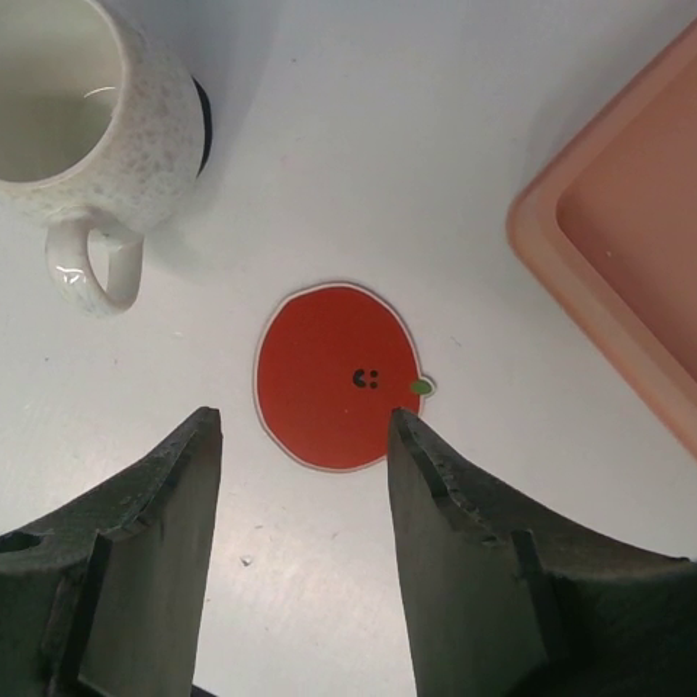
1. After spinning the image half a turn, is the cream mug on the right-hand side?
Yes.
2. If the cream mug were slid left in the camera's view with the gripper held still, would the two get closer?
No.
